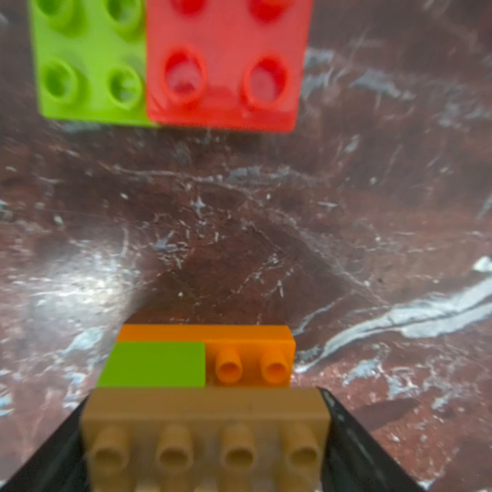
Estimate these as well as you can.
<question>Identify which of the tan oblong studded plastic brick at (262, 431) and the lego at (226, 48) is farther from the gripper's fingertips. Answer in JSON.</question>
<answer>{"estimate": "lego"}</answer>
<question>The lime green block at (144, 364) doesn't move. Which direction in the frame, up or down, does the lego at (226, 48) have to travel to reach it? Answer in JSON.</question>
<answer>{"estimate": "down"}</answer>
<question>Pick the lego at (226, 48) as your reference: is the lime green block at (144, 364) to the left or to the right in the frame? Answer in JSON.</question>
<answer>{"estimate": "left"}</answer>
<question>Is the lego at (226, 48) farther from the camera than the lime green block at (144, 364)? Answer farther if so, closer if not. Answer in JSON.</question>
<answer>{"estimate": "closer"}</answer>
